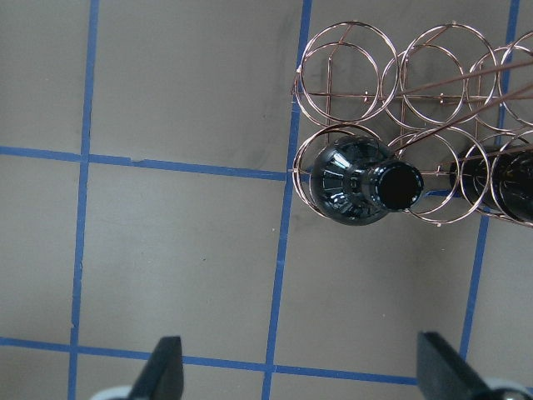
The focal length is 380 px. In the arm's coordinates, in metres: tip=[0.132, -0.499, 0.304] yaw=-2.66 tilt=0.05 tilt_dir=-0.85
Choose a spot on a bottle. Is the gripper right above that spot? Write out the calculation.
Bottle: at (360, 183)
Going straight down, the gripper lands at: (282, 237)
Gap right in the picture ≈ 0.047 m
Gap up in the picture ≈ 0.066 m
Picture right, in the arm's axes = (cos(yaw), sin(yaw)) = (cos(-2.66), sin(-2.66)) = (-0.886, -0.463)
Picture up, in the arm's axes = (-sin(yaw), cos(yaw)) = (0.463, -0.886)
Move = gap right · picture right + gap up · picture up = 0.047 · (-0.886, -0.463) + 0.066 · (0.463, -0.886) = (-0.011, -0.080) m
Goal = tip + move = (0.132, -0.499) + (-0.011, -0.080) = (0.121, -0.579) m
Length of the move = √((-0.011)² + (-0.080)²) = 0.081 m
Lined up (within 0.02 m)? 0.081 ≥ 0.02, so no
